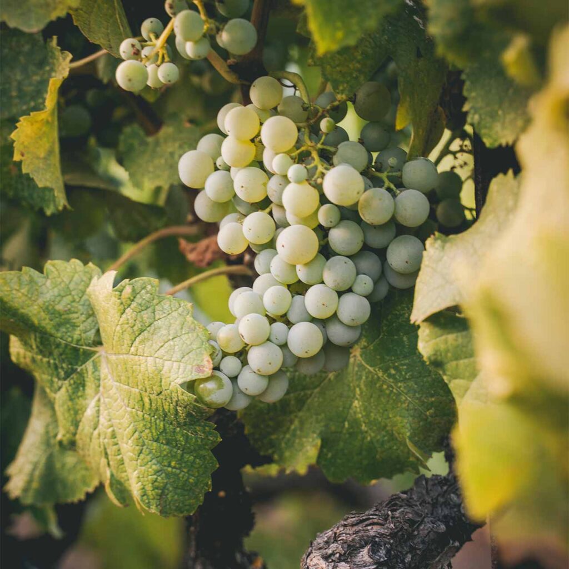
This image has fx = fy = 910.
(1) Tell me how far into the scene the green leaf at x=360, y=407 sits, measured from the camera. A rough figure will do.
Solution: 36 cm
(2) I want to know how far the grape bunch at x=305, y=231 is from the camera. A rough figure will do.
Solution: 31 cm
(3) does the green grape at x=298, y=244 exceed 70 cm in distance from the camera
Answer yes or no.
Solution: No
